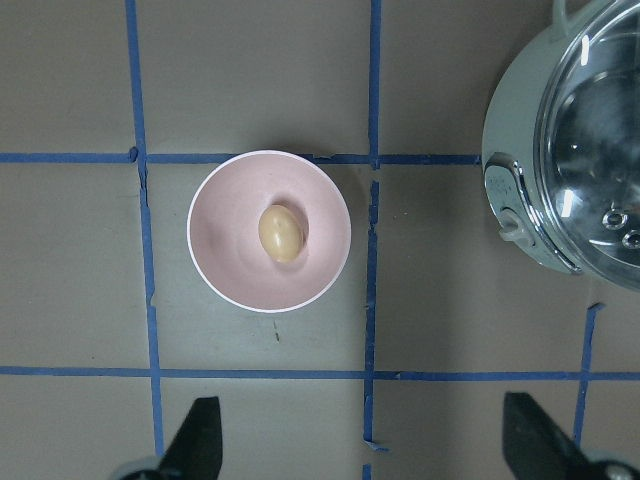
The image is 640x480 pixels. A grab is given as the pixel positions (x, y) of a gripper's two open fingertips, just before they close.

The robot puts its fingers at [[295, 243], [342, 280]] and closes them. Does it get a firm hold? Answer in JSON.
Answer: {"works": true}

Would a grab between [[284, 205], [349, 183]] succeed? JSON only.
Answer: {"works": true}

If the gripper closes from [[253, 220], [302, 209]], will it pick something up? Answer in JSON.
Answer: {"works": true}

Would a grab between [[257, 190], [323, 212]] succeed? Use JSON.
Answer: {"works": false, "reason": "slips"}

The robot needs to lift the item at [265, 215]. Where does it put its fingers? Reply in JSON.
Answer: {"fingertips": [[251, 232], [312, 229]]}

